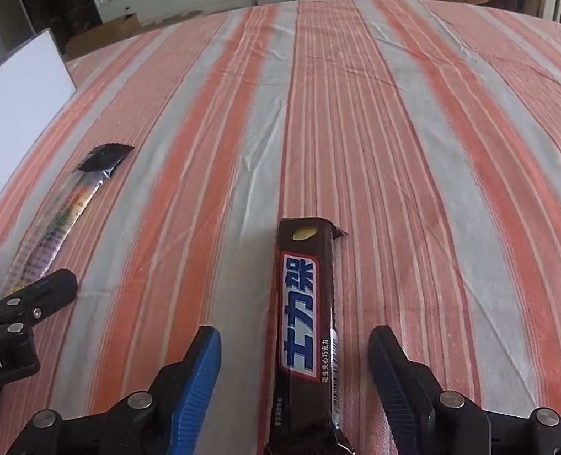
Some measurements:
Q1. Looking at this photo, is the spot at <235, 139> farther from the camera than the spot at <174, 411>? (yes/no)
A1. yes

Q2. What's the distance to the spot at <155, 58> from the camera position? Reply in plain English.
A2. The spot at <155, 58> has a depth from the camera of 37.5 cm.

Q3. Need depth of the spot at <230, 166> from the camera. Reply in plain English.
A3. Measured from the camera, the spot at <230, 166> is 20.4 cm away.

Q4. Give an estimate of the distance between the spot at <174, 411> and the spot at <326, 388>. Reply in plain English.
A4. The 3D distance between the spot at <174, 411> and the spot at <326, 388> comes to 5.1 cm.

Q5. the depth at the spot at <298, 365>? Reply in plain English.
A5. In camera coordinates, the spot at <298, 365> has a depth of 10.7 cm.

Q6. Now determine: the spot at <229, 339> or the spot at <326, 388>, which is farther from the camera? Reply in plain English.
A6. Between the spot at <229, 339> and the spot at <326, 388>, the one lying at greater depth is the spot at <229, 339>.

